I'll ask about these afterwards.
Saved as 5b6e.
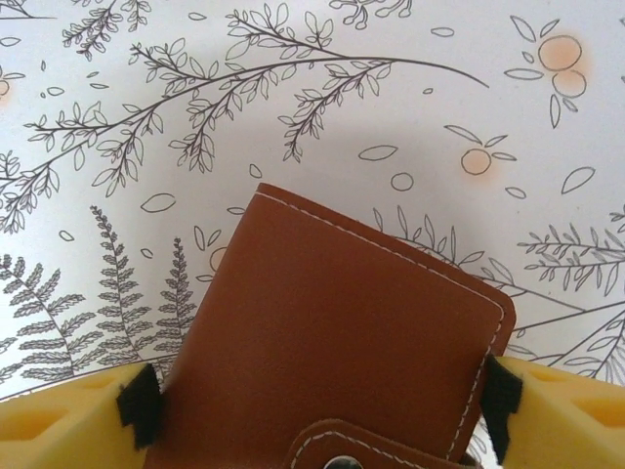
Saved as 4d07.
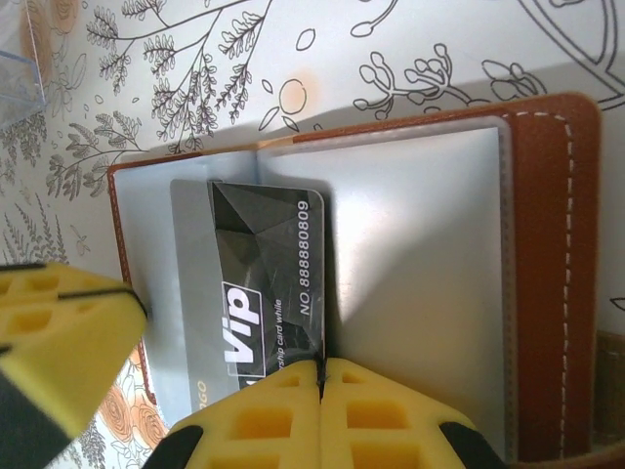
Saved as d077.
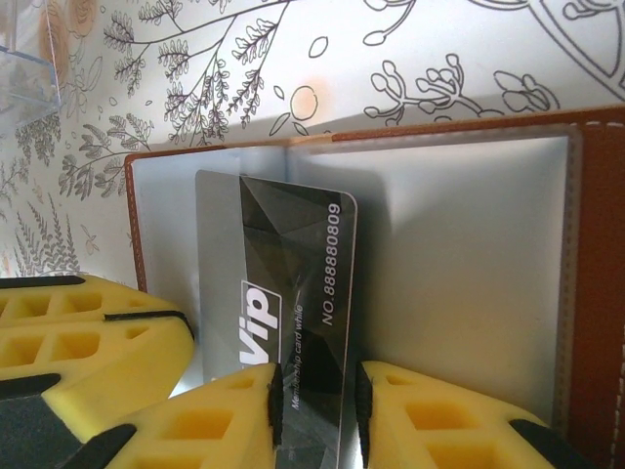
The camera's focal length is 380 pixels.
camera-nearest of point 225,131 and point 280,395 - Point 280,395.
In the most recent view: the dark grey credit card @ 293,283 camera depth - 9.0cm.
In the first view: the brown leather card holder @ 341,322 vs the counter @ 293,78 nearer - The brown leather card holder.
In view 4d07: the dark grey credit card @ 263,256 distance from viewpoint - 9.5cm.
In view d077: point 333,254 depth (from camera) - 8.2cm.
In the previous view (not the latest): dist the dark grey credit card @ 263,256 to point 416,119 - 4.8cm.
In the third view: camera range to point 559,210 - 6.0cm.
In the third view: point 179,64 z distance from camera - 13.0cm.
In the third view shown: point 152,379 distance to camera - 10.8cm.
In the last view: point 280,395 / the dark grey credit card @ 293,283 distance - 2.6cm.
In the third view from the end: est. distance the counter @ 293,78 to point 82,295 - 9.0cm.
